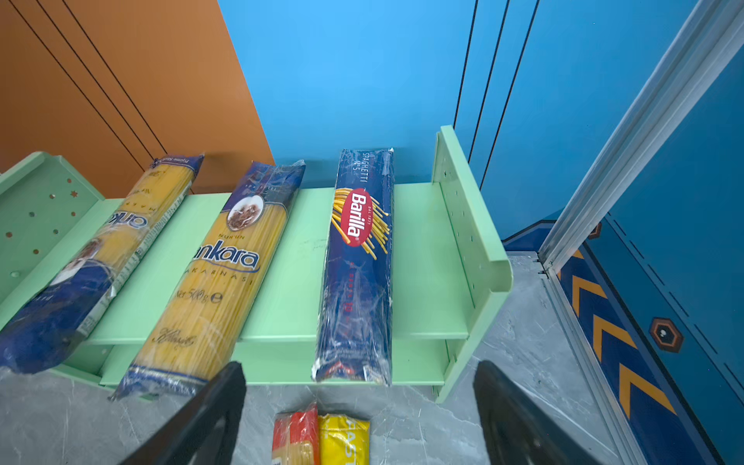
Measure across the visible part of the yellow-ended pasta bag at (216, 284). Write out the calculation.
Physical span ≈ 7.2 cm
Edges: (186, 267), (251, 305)
Apparent span = √((251 − 186)² + (305 − 267)²) = 75 px
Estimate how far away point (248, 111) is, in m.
0.428
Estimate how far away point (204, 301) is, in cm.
22.9
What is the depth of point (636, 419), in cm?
41.7
